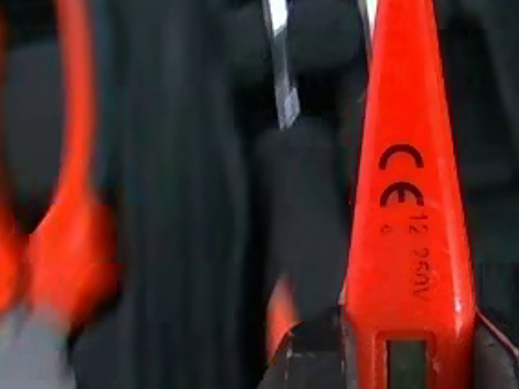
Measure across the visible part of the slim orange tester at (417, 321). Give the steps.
True size: about 1.6 cm
Endpoints: (344, 322), (474, 321)
Apparent size = sqrt((474 - 344)^2 + (322 - 321)^2) = 130 px
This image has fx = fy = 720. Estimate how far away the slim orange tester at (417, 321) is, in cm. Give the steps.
Distance = focal length * true size / apparent size = 720 * 1.6 / 130 = 8.9 cm
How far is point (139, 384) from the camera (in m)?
0.154
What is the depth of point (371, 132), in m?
0.100
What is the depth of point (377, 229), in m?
0.094
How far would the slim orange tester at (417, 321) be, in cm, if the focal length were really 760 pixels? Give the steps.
Distance = focal length * true size / apparent size = 760 * 1.6 / 130 = 9.4 cm
